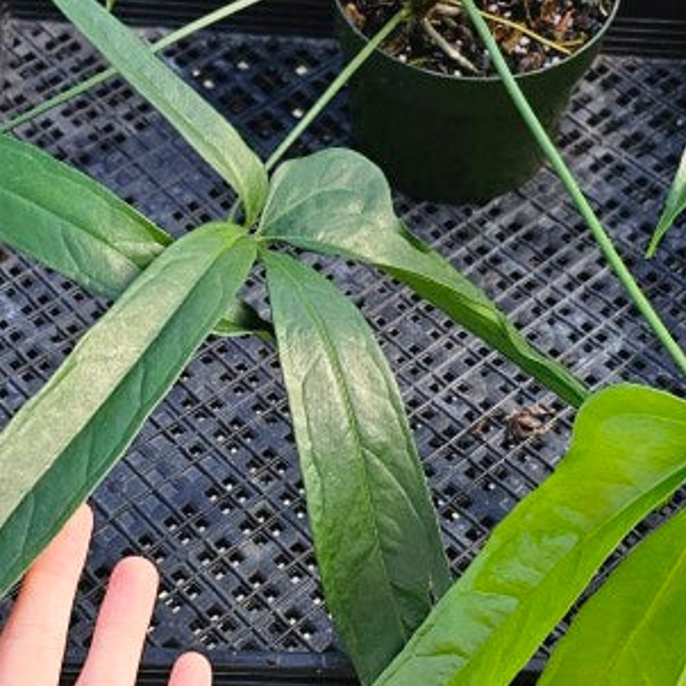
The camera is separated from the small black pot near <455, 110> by 101 centimeters.
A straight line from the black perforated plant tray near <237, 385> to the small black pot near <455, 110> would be 15 centimeters long.
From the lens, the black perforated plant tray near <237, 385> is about 102 centimeters away.
